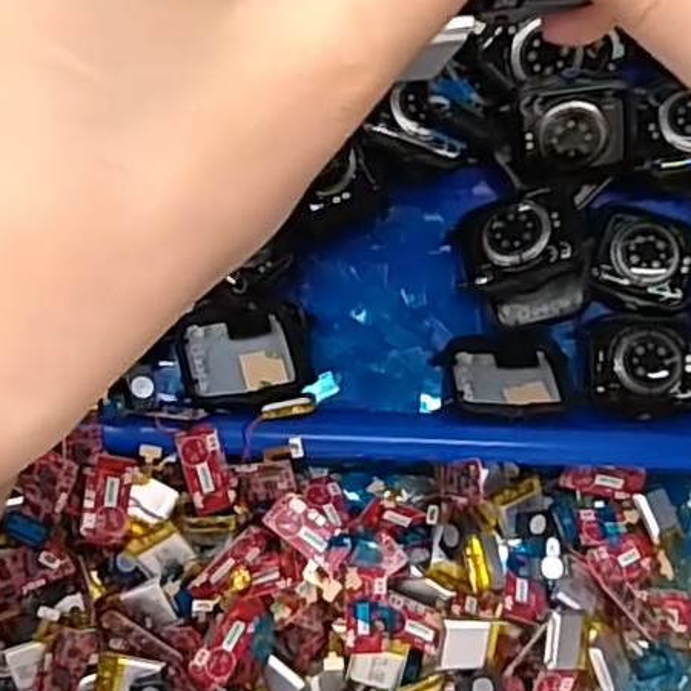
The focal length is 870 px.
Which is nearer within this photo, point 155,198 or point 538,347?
point 155,198

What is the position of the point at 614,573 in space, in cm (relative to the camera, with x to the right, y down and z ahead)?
(9.4, 8.0, 30.1)

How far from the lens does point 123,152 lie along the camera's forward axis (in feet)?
0.376

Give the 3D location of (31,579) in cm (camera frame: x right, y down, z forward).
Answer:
(-10.4, 7.7, 27.7)

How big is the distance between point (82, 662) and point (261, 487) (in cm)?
8.5

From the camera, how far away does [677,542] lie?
1.067 feet

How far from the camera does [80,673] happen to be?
0.281 meters

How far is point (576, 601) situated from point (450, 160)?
0.530 feet

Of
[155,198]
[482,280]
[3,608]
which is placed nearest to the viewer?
[155,198]

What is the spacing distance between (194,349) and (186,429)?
0.113 feet

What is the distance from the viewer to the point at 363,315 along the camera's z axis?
32.6 cm

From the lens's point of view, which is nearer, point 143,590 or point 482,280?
point 143,590

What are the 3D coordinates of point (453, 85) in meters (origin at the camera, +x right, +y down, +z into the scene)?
(0.038, -0.091, 0.317)

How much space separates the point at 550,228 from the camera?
0.311 meters

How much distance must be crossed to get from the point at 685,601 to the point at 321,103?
25.7 centimetres

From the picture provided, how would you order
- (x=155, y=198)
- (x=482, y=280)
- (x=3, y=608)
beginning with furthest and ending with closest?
(x=482, y=280) > (x=3, y=608) > (x=155, y=198)

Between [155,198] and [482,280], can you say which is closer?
[155,198]

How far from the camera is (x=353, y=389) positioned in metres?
0.318

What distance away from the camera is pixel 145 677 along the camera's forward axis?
277 millimetres

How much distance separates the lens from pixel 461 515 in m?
0.308

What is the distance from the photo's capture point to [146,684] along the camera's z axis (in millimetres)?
276

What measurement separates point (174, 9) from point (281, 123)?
20mm
